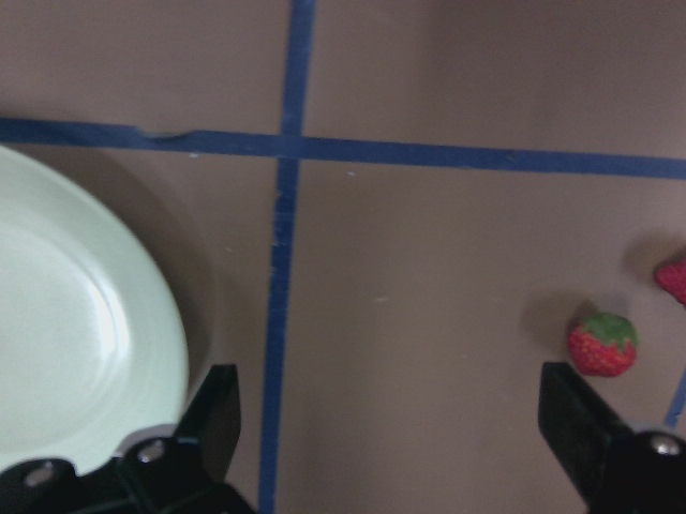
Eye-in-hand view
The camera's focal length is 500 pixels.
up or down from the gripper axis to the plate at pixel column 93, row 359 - Down.
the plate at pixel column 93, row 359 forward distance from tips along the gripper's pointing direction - 69 mm.
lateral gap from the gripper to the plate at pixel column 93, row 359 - Left by 134 mm.
